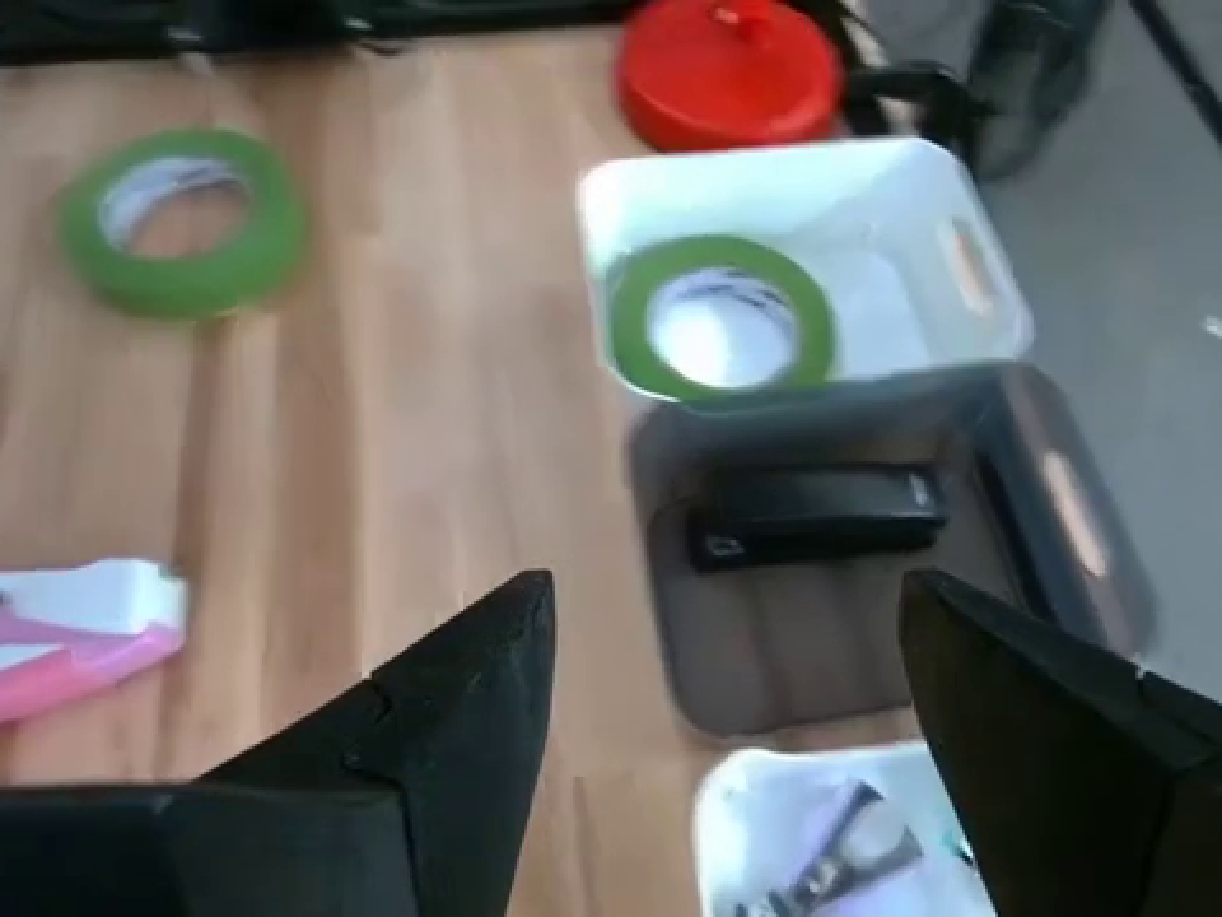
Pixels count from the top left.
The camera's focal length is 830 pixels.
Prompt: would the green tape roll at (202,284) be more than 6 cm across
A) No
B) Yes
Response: B

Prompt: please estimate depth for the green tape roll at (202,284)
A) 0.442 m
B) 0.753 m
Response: A

